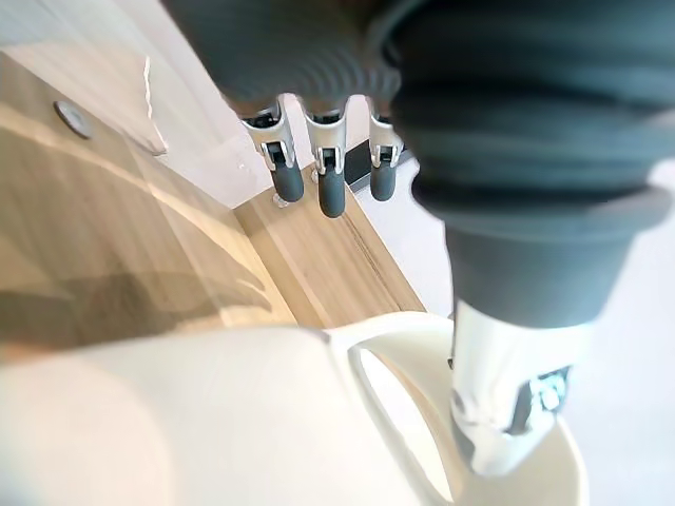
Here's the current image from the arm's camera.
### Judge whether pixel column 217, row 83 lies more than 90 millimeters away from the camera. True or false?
false

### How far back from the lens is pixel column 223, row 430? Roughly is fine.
approximately 62 millimeters

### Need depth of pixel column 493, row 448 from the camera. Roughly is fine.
approximately 85 millimeters

